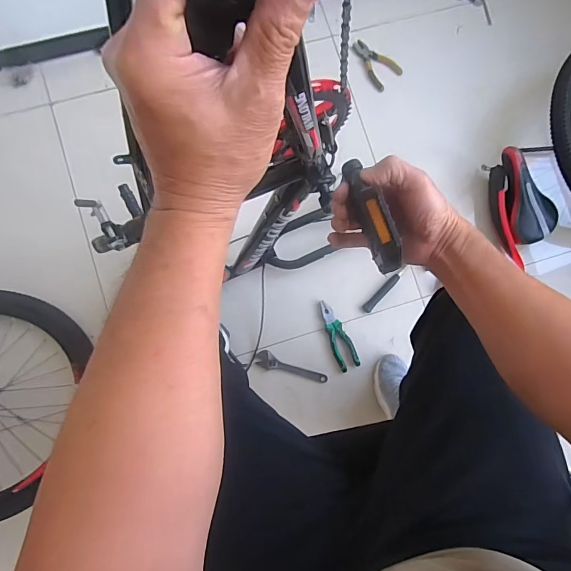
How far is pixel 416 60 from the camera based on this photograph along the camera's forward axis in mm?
1133

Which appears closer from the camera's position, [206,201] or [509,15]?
[206,201]

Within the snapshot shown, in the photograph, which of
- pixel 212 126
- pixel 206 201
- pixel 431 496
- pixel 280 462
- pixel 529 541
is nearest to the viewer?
pixel 212 126

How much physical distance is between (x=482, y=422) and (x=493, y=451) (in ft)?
0.107

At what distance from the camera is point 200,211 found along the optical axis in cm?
23.1

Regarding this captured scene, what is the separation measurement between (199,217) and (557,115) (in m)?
1.064

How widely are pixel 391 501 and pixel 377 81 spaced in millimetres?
1076

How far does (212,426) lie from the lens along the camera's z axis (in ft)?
0.747

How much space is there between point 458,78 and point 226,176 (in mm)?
1167

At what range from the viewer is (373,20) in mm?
1149

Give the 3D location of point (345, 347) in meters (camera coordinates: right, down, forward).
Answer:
(0.160, 0.166, 0.971)

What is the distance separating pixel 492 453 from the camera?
0.386m

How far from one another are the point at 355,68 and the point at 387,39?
12.2 centimetres

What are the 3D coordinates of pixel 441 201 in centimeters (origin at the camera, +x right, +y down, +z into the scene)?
(15.8, -8.1, 38.1)

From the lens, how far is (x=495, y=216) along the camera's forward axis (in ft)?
3.302

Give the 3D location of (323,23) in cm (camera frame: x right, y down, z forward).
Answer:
(11.7, -71.9, 116.1)

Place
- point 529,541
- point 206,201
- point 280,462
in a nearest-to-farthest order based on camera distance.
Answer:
point 206,201, point 529,541, point 280,462

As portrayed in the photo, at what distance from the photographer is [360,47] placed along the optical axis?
1130 millimetres

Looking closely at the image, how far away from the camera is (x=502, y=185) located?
0.987m

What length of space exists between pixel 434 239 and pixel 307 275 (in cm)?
60.6

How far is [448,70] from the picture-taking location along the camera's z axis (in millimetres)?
1130

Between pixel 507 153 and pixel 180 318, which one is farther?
pixel 507 153

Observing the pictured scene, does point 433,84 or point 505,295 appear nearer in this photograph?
point 505,295
